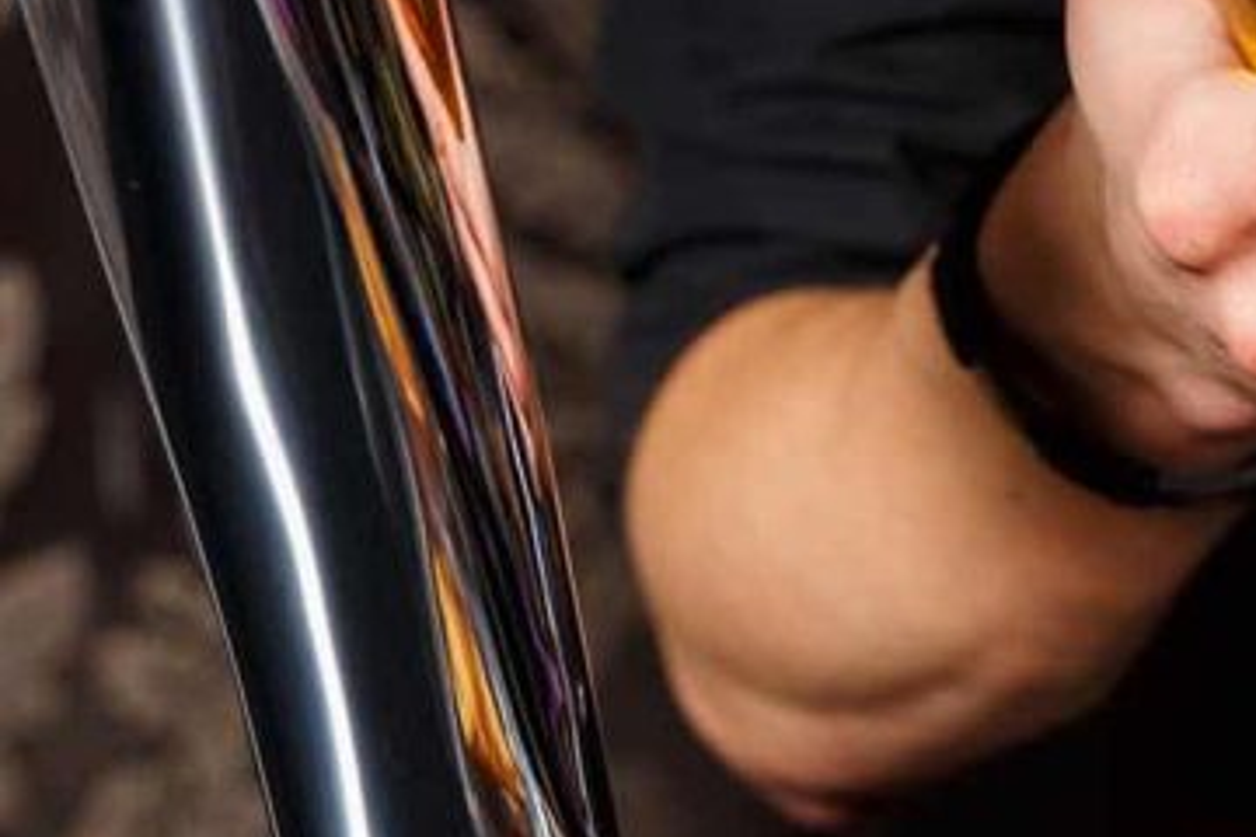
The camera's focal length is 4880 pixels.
camera range to the black wristband at (x=1044, y=416) (m) ... 0.777
